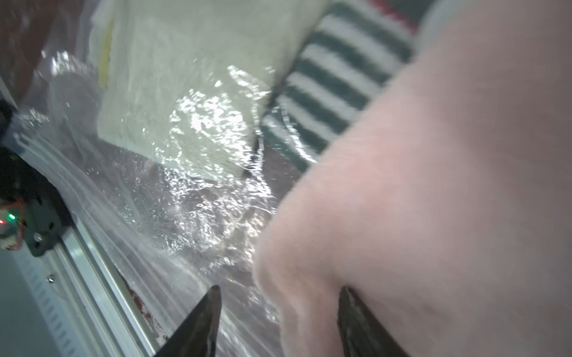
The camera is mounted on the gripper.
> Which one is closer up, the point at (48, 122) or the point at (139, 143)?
The point at (139, 143).
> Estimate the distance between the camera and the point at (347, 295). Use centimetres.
Looks like 8.4 centimeters.
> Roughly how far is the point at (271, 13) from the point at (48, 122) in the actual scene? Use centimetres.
They're about 30.5 centimeters apart.
